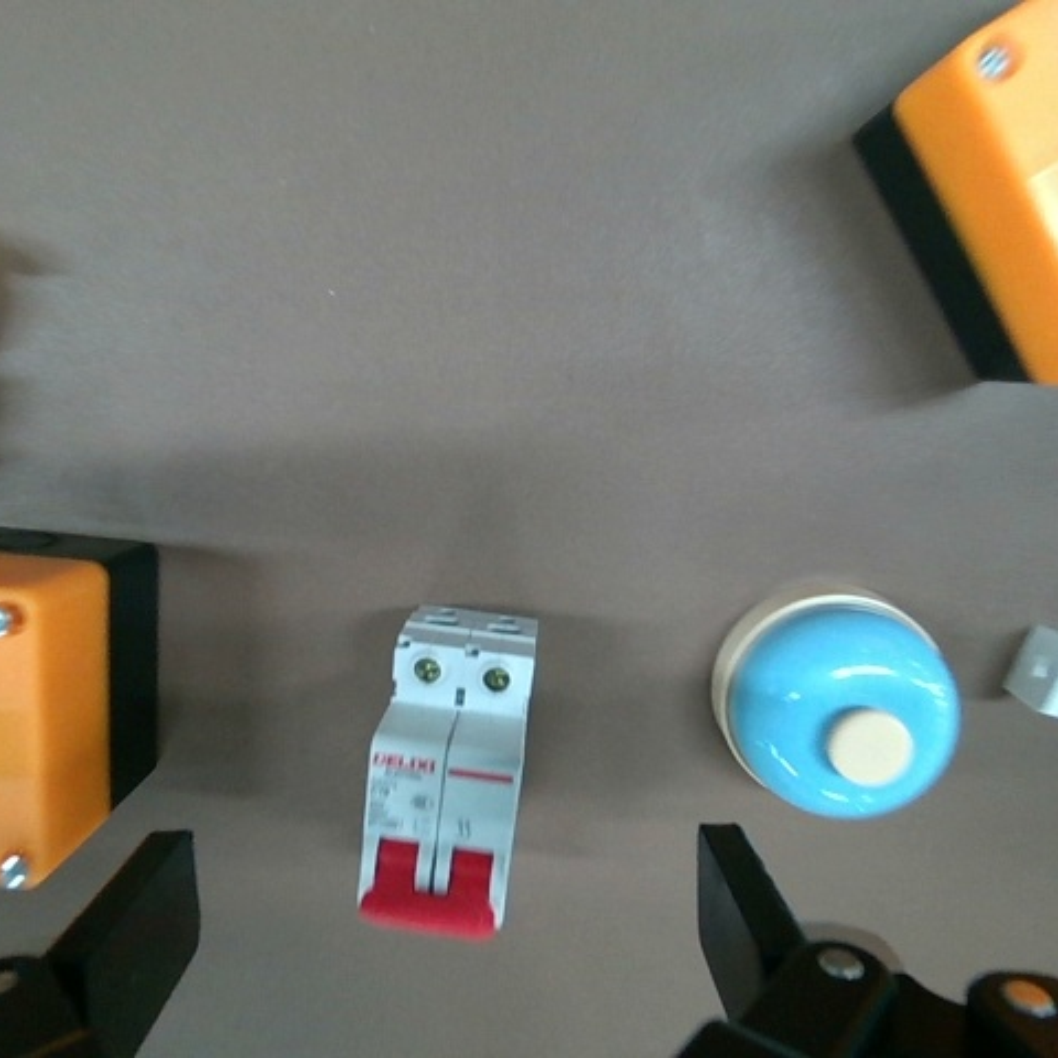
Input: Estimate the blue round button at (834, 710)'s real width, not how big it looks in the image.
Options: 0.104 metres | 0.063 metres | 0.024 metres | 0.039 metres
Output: 0.063 metres
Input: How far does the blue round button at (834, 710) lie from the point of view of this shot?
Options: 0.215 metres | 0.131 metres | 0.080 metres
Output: 0.215 metres
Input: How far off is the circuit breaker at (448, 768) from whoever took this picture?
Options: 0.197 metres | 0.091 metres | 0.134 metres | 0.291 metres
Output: 0.197 metres
